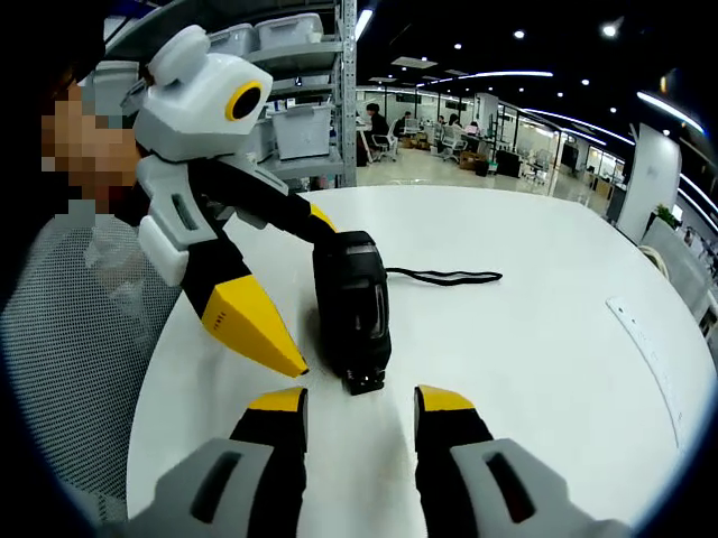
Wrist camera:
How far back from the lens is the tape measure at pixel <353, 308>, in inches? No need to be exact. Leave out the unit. 5
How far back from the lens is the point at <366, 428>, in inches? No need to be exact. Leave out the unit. 5
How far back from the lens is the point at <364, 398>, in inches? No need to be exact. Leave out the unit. 6
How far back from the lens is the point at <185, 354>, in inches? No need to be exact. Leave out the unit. 7
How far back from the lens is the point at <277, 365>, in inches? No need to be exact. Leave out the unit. 3
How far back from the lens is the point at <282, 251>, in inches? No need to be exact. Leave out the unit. 12
